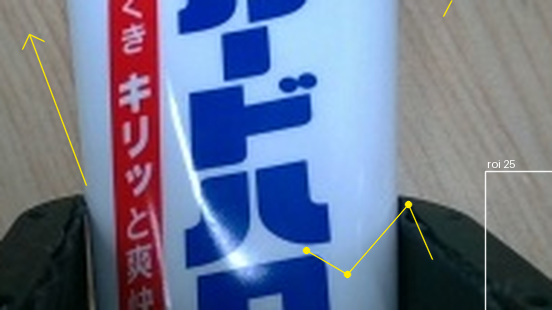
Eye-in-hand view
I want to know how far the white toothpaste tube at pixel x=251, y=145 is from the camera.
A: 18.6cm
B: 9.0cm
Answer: B
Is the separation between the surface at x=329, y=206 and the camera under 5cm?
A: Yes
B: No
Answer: B
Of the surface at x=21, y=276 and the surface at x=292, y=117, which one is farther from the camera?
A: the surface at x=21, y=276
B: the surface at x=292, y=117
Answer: B
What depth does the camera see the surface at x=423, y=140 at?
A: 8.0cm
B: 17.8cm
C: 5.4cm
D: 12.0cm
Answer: D
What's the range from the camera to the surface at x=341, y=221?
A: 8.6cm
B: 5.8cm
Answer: A
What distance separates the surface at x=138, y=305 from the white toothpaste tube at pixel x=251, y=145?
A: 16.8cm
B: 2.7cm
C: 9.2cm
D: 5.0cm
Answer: B
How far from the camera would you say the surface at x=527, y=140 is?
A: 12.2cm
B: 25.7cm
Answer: A
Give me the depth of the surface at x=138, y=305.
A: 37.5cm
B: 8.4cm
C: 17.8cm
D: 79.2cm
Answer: B
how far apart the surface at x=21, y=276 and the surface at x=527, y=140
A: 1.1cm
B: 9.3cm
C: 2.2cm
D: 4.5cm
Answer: B
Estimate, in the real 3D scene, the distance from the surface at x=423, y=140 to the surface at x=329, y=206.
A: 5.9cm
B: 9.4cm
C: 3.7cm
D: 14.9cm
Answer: C
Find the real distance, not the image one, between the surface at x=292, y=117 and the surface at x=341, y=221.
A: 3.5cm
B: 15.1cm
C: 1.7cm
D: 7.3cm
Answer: C
